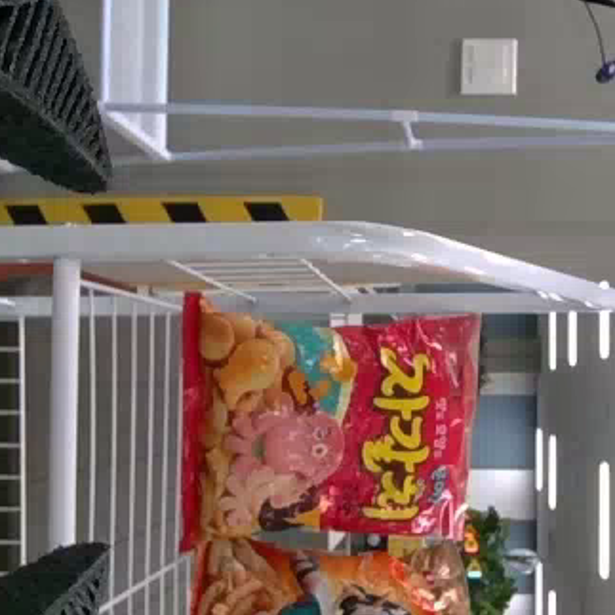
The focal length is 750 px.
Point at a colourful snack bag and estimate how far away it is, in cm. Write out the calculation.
Pixel: (320, 429)
Edge pixels: (186, 422), (469, 425)
Size in pixels = √((469 − 186)² + (425 − 422)²) = 283 px
True size ≈ 20.6 cm
Depth = focal length × true size ÷ size in pixels = 750 × 20.6 ÷ 283 = 54.6 cm
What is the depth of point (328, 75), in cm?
165.3
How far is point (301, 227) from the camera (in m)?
0.339
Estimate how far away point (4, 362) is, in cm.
62.8
